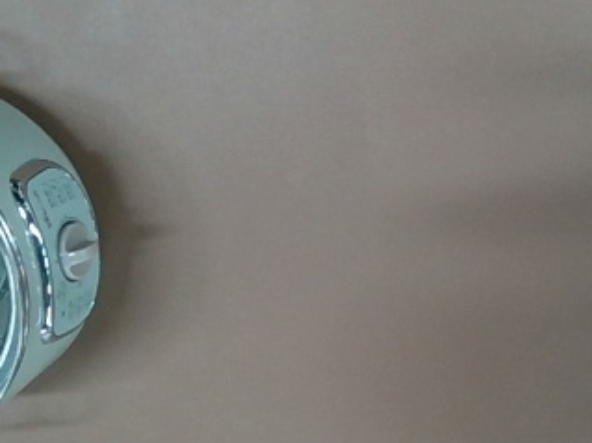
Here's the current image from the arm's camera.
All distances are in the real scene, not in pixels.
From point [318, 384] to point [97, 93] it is 11 in.
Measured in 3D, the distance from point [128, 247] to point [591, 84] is 15 in.
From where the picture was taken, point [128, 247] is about 23 in away.
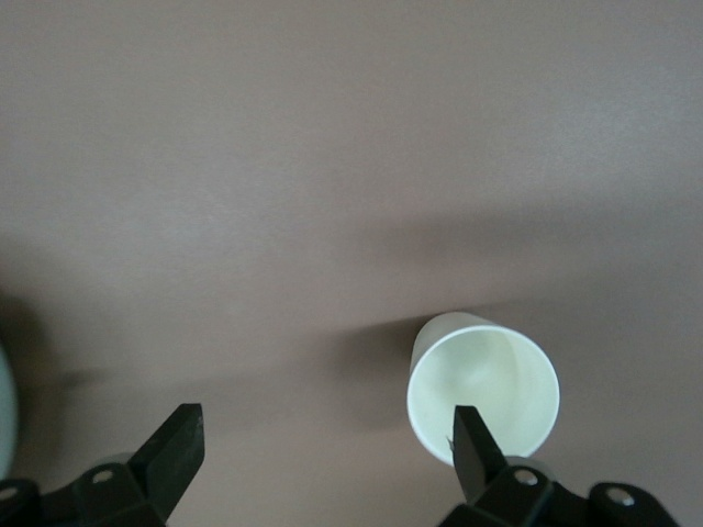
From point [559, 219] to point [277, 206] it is 8 in.
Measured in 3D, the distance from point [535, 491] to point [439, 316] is 8 in.
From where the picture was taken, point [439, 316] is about 11 in away.
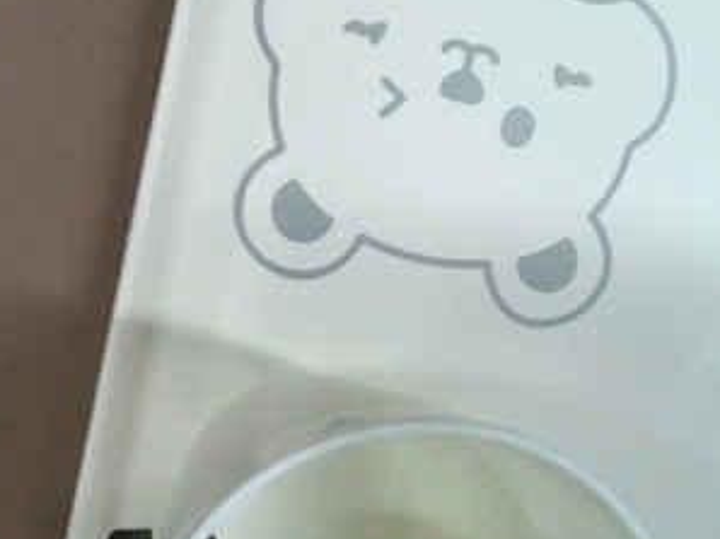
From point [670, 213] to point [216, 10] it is 5 in.
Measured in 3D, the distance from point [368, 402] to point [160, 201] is 3 in.
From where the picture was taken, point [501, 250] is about 9 in away.
